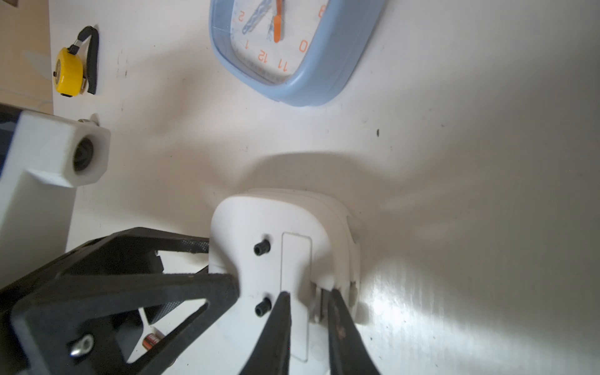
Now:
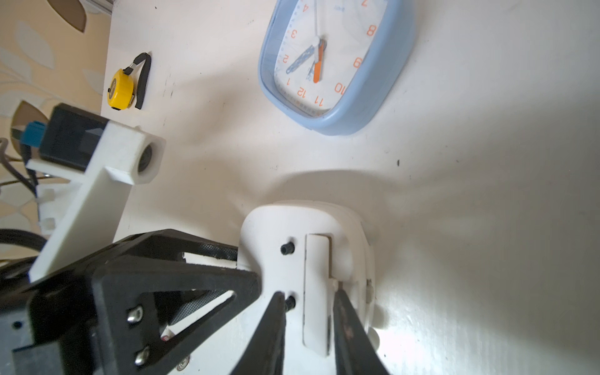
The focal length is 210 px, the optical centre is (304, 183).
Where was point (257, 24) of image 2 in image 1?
out of view
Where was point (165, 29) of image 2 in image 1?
out of view
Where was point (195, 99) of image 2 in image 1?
[152, 77]
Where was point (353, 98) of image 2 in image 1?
[320, 57]
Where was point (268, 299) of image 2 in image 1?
[244, 294]
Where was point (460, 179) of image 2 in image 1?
[446, 146]
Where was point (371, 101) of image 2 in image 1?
[342, 60]
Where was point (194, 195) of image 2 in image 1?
[163, 186]
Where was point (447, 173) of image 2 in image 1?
[432, 140]
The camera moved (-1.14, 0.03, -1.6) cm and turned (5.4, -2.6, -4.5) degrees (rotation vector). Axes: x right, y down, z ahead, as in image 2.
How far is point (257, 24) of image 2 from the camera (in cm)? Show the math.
Same point in image 1: out of view, so can't triangulate
Estimated depth: about 21.8 cm
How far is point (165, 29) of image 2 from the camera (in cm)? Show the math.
Same point in image 1: out of view, so can't triangulate
Estimated depth: about 34.0 cm
